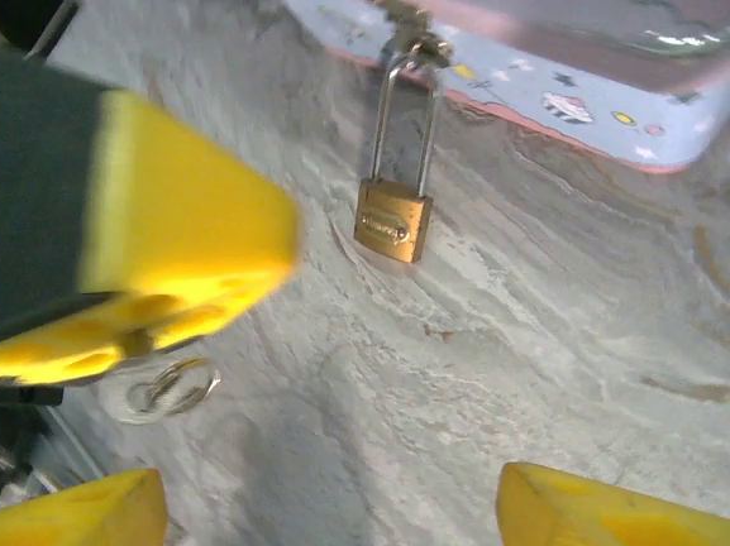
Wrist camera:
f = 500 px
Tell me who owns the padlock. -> Can't tell from the photo.
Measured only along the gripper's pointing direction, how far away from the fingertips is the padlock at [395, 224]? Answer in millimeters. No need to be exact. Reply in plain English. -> Still 115mm.
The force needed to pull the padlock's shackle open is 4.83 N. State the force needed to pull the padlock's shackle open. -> 4.83 N
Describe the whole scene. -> A brass-coloured padlock with a long silver shackle hangs from the clasp of a pastel blue and pink box on a grey, marble-patterned surface. Yellow gripper parts reach in from the left and the bottom edge, and a small metal ring or keys in what looks like clear plastic lie at the lower left.
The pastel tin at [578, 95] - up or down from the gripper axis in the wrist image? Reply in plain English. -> It's up.
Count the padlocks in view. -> There is one padlock.
